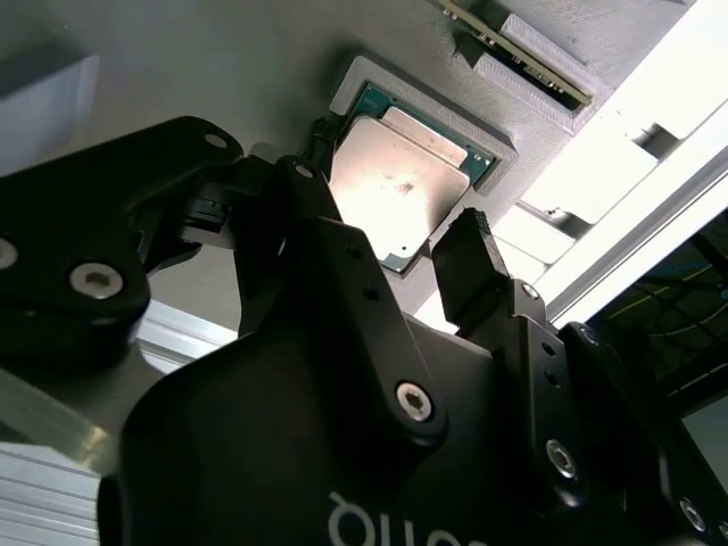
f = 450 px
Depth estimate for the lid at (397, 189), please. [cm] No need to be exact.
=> 14
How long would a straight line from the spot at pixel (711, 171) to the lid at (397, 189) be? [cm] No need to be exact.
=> 12
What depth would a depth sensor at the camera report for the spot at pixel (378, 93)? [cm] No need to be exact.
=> 13
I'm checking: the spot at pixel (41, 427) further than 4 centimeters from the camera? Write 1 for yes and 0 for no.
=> 1
